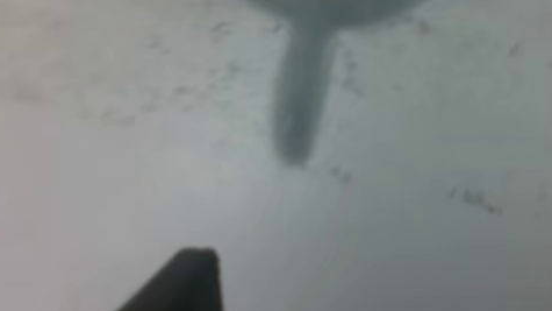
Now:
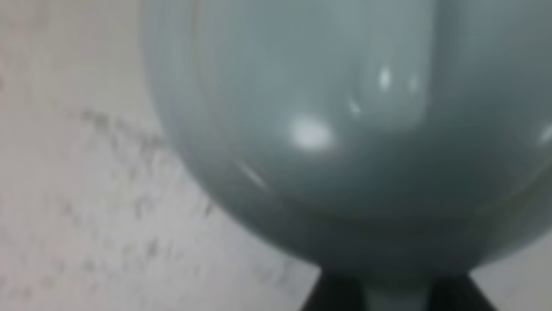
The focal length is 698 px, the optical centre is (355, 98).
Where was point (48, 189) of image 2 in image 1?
[139, 26]
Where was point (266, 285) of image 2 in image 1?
[333, 89]
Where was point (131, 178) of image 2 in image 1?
[207, 8]
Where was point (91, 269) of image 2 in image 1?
[184, 93]
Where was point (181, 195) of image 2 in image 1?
[251, 17]
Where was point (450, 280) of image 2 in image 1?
on the gripper
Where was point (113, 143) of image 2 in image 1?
out of view
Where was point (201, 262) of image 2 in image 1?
[275, 75]
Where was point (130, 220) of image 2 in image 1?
[211, 46]
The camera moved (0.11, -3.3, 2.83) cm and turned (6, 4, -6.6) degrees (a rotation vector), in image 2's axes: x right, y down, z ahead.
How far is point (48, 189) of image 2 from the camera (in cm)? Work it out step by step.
Same point in image 1: (139, 26)
Lens distortion: small
Without the rotation = (139, 26) rotated by (-6, -4, 6.6) degrees = (92, 71)
Disparity in y = 71 - 189 = -118 px
Pixels from centre = 71 - 98 = -27 px
Depth = (focal length * move down - pixels from centre * move ahead) / disparity = (698 * (-3.3) - (-27) * 2.83) / (-118) = (-2303.4 - (-76.41)) / (-118) = -2226.99 / (-118) = 18.9 cm
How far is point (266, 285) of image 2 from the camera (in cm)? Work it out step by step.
Same point in image 1: (333, 89)
Lens distortion: small
Without the rotation = (333, 89) rotated by (-6, -4, 6.6) degrees = (281, 157)
Disparity in y = 157 - 285 = -128 px
Pixels from centre = 157 - 98 = 59 px
Depth = (focal length * move down - pixels from centre * move ahead) / disparity = (698 * (-3.3) - 59 * 2.83) / (-128) = (-2303.4 - 166.97) / (-128) = -2470.37 / (-128) = 19.3 cm
